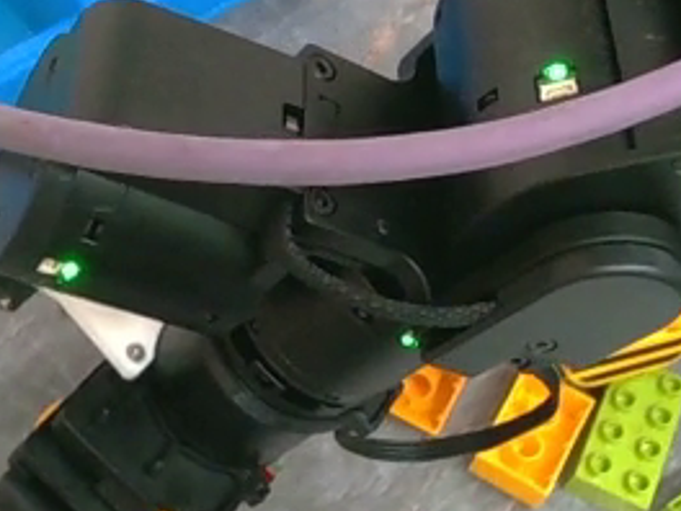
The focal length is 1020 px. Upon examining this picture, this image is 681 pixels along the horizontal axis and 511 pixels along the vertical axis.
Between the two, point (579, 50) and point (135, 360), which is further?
point (135, 360)

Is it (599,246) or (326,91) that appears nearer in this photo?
(599,246)

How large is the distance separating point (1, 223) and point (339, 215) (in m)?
0.074

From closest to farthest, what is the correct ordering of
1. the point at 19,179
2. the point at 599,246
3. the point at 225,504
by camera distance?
the point at 599,246 → the point at 19,179 → the point at 225,504

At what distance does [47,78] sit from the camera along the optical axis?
0.225 m

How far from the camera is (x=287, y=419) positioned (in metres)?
0.276

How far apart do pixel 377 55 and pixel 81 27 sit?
1.133 ft

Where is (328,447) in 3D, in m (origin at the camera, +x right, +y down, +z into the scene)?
(-0.005, 0.081, 0.426)

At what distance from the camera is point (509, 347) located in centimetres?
21.6

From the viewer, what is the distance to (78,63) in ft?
0.675

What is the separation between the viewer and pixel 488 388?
44.5 centimetres

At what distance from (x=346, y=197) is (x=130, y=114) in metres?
0.049

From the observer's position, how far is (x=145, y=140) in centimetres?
18.8

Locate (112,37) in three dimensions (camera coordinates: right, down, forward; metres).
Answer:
(-0.047, -0.044, 0.206)

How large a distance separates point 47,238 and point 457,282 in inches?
3.40

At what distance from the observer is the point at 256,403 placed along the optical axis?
0.894 ft

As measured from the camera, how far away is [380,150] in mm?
185

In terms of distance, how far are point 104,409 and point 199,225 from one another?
0.329 feet

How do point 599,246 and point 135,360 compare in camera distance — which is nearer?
point 599,246

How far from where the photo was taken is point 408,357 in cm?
24.4

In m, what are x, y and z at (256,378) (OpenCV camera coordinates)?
(-0.022, 0.032, 0.267)

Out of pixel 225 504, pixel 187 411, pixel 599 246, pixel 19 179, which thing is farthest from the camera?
pixel 225 504
